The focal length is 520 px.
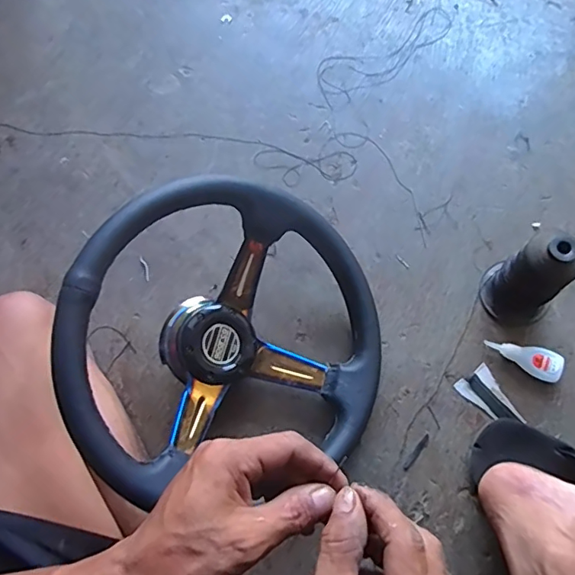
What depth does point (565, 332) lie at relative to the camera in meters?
0.613

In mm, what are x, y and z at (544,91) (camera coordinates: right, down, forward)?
(350, -268, 709)

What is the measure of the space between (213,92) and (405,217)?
0.335 metres

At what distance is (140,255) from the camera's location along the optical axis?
68.1 cm

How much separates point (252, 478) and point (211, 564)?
5.1 cm

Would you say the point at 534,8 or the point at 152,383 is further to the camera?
the point at 534,8

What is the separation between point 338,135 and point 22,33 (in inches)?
20.68

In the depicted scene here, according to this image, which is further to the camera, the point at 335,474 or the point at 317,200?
the point at 317,200

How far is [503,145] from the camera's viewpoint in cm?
69.1

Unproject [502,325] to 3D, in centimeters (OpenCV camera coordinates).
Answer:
(25.3, 4.4, 61.2)

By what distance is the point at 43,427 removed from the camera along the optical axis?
1.684ft

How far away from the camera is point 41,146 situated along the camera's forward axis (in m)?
0.742

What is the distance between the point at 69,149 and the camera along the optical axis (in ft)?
2.432

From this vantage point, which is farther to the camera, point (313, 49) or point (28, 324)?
point (313, 49)

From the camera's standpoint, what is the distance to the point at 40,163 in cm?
73.5

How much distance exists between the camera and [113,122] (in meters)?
0.758

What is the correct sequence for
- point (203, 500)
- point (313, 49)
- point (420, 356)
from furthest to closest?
point (313, 49)
point (420, 356)
point (203, 500)

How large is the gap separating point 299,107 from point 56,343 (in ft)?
1.540

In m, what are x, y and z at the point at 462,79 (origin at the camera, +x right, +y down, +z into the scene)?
(0.246, -0.292, 0.731)

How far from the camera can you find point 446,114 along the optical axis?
0.714 meters

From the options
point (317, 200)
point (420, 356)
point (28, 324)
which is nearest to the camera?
point (28, 324)

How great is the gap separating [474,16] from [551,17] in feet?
0.348

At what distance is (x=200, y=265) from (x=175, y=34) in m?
0.387
